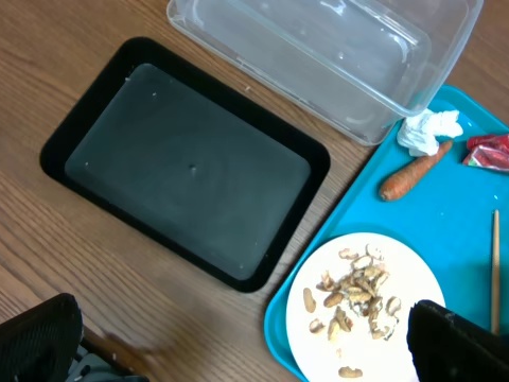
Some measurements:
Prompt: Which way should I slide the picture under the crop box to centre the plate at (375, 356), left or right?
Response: Left.

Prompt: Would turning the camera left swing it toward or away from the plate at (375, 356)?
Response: Away from.

